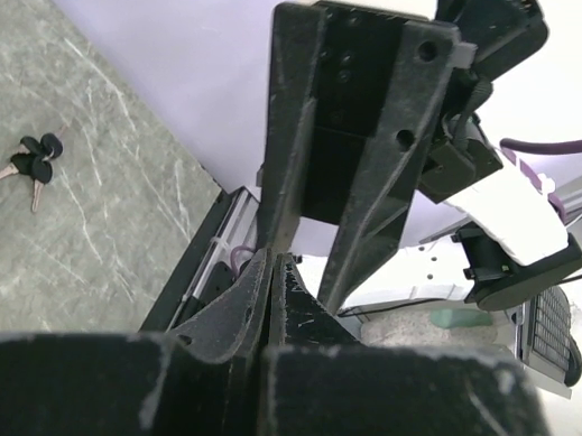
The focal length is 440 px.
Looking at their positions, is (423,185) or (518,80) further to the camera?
(518,80)

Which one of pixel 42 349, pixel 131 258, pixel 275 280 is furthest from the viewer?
pixel 131 258

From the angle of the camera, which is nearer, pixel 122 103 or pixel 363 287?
pixel 363 287

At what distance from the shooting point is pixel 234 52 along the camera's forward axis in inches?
25.75

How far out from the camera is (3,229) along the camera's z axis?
1.366ft

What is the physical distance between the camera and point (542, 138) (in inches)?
27.14

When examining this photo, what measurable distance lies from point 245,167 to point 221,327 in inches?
27.30

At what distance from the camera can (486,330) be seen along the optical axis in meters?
0.843

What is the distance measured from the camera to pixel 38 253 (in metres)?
0.433

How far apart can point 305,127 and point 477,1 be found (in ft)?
0.407

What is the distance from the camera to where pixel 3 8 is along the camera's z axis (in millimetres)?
532

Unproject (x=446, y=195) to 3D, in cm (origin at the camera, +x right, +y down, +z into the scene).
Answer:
(11.0, -1.6, 30.8)

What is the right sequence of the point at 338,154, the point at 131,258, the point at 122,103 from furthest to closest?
the point at 122,103 > the point at 131,258 > the point at 338,154

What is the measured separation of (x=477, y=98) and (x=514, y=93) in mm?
467

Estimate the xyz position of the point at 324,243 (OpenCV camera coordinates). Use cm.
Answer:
(6.4, 4.9, 84.0)

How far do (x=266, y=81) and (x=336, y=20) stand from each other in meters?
0.525

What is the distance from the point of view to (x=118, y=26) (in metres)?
0.656

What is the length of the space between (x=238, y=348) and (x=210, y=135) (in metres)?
0.697

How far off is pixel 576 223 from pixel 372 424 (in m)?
0.923

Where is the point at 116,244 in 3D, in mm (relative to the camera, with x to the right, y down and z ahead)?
(-205, 31, 515)

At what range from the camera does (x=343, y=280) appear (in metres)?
0.162

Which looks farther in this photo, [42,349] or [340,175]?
[340,175]

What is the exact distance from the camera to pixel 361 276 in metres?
0.191
